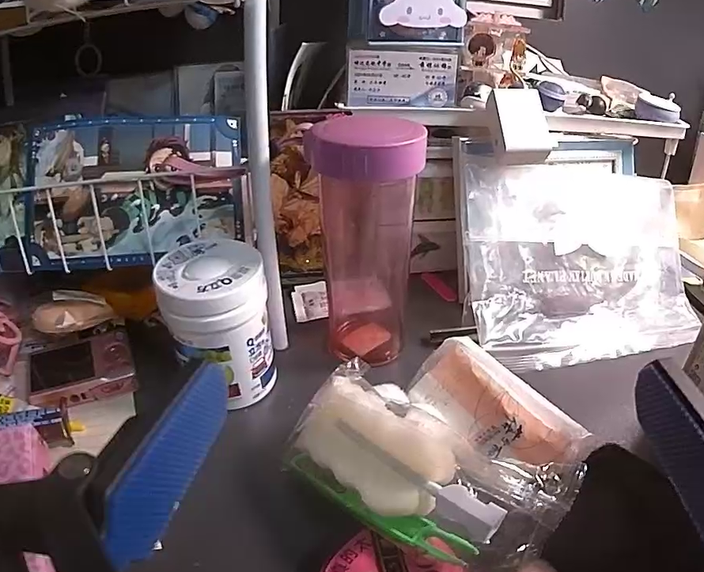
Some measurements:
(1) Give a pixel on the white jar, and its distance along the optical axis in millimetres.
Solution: (217, 319), 277 mm
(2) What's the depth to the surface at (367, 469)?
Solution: Approximately 231 mm
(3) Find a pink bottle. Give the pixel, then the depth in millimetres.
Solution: (368, 240), 301 mm
